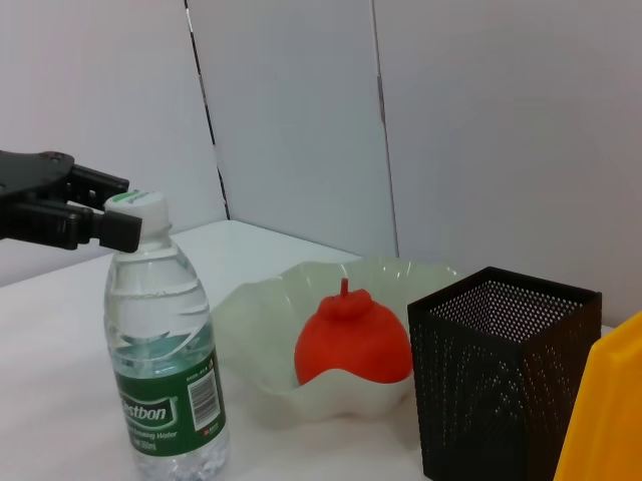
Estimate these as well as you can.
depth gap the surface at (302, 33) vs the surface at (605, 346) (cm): 44.5
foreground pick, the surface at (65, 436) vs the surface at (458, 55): surface at (65, 436)
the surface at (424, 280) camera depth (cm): 53.2
